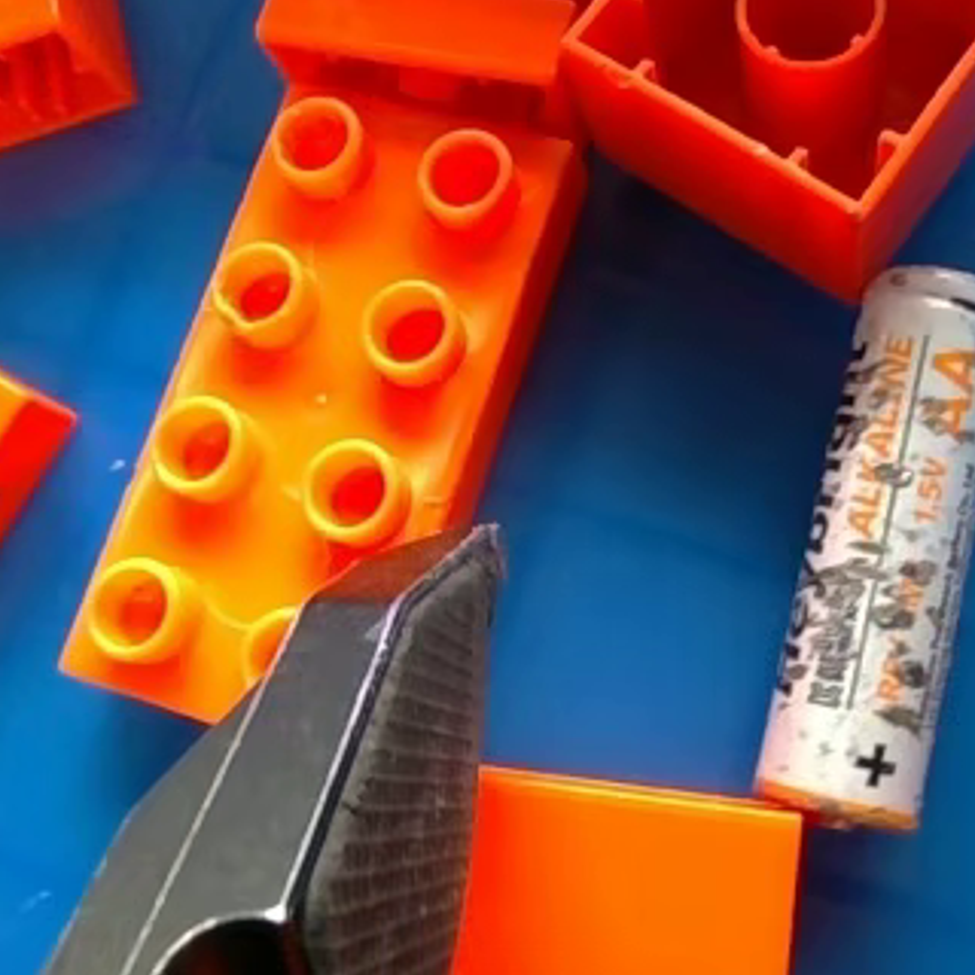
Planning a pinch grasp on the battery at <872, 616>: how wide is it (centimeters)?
1.4 centimeters.
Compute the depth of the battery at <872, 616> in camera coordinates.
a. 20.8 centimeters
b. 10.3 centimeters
b
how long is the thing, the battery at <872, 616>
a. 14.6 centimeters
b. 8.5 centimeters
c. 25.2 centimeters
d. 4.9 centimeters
d
